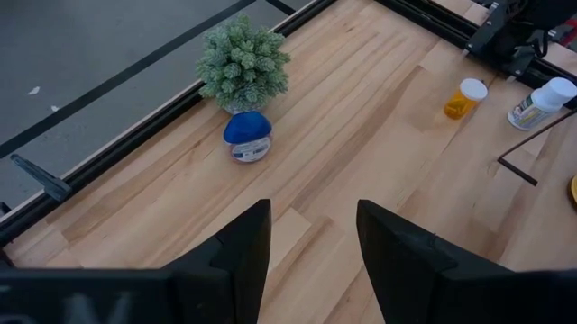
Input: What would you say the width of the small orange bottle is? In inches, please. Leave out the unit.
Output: 1.7
